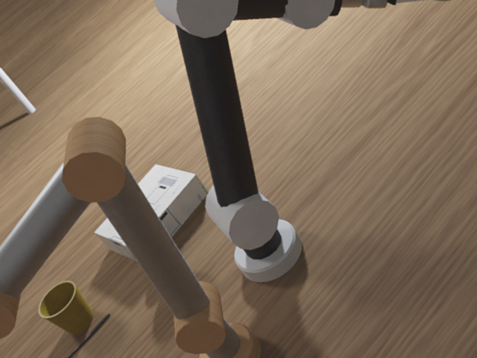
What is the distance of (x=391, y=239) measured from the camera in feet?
3.581

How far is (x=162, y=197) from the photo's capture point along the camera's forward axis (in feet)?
4.582

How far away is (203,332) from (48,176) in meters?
1.041

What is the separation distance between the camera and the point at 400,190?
1.161 m

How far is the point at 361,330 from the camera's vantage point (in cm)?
99.2

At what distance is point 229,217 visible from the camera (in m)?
1.071

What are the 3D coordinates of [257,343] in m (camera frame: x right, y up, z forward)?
(0.030, -0.261, 1.049)

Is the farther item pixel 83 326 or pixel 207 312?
pixel 83 326

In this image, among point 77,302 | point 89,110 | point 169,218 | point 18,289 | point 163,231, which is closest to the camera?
point 18,289

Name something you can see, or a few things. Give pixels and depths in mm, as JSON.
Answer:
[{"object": "cup", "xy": [71, 314], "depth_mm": 1264}]

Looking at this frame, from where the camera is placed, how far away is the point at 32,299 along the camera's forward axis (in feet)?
4.800

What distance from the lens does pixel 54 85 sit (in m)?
2.344

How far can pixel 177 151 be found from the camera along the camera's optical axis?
5.304ft

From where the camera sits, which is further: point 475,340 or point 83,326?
point 83,326

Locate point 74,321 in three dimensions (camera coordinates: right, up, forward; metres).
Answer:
(-0.318, -0.274, 1.275)

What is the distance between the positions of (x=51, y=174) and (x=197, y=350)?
1024 millimetres

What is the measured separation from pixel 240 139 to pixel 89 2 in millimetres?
2068

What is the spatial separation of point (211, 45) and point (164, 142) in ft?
2.485
